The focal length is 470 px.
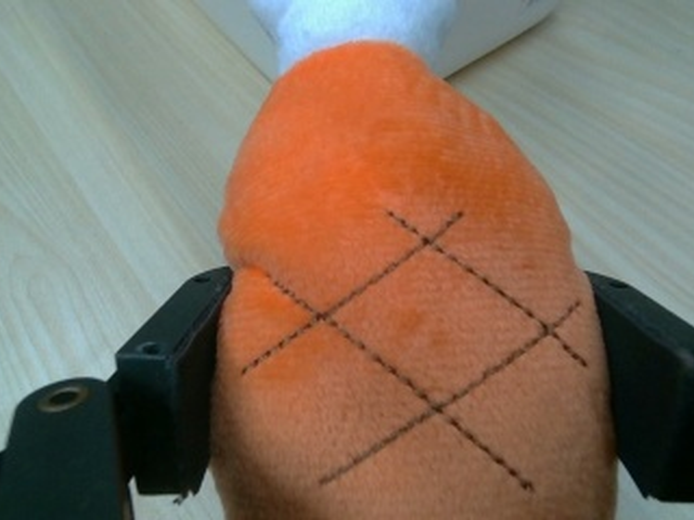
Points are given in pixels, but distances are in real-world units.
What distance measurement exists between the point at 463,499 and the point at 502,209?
43 millimetres

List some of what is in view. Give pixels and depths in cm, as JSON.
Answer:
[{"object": "bin wall", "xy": [486, 27], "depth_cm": 22.0}, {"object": "orange plush toy", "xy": [406, 315], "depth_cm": 6.7}]

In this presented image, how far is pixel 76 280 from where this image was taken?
20.0 cm

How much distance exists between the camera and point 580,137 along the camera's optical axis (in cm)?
22.2

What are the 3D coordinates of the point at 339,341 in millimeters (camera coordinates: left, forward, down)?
(1, 68, 12)

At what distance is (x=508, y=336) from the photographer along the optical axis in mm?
68

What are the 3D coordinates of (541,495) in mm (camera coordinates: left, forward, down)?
(-26, 63, 32)

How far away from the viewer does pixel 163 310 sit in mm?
77

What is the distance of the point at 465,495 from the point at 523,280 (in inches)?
1.25

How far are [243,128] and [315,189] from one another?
174 millimetres

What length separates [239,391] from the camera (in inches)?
2.80

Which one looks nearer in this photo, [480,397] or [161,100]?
[480,397]

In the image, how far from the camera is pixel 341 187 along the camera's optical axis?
74mm

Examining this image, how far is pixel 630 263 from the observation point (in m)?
0.191

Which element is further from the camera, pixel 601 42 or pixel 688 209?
pixel 601 42

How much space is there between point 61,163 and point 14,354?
0.095 m

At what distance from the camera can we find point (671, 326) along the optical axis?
2.78 inches

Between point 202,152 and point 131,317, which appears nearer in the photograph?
point 131,317
